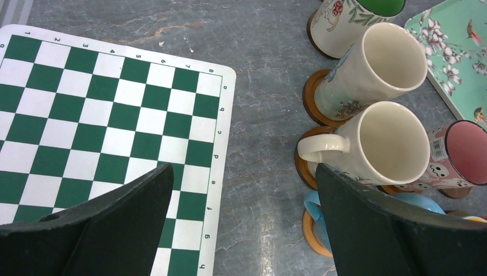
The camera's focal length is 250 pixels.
<question>In the photo, does the small white cup at (376, 149) lie right or left of the pink cup at (457, 166)?</question>
<answer>left</answer>
<question>Would the fingertips end up beyond the pink cup at (457, 166) if the gripper moved forward exactly 0.04 m? (Y/N)</question>
<answer>N</answer>
